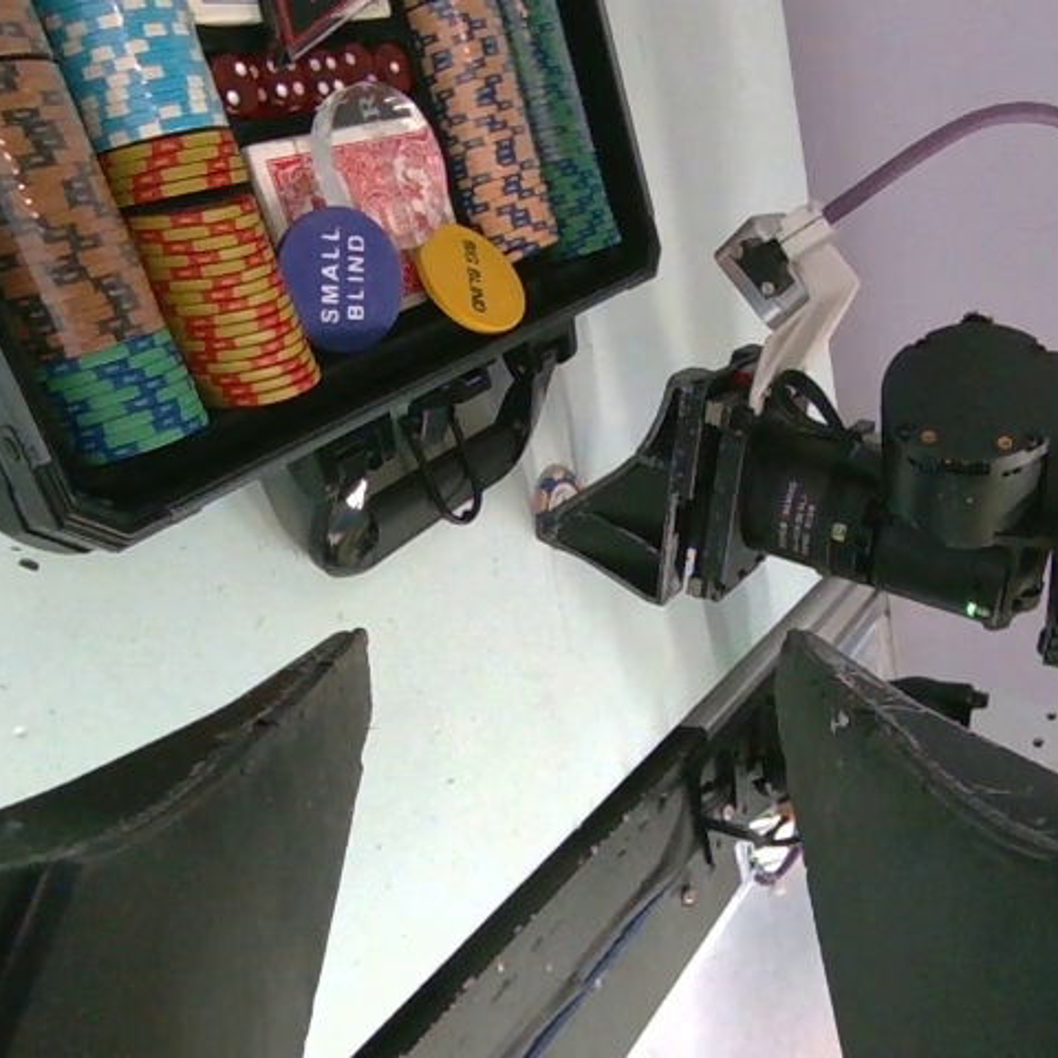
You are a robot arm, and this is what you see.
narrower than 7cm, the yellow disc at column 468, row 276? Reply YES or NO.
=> YES.
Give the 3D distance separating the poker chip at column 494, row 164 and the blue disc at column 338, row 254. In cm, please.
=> I get 9.6cm.
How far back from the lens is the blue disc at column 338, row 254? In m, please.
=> Somewhere near 0.311m.
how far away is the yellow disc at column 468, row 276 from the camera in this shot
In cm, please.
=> Maybe 36.1cm.
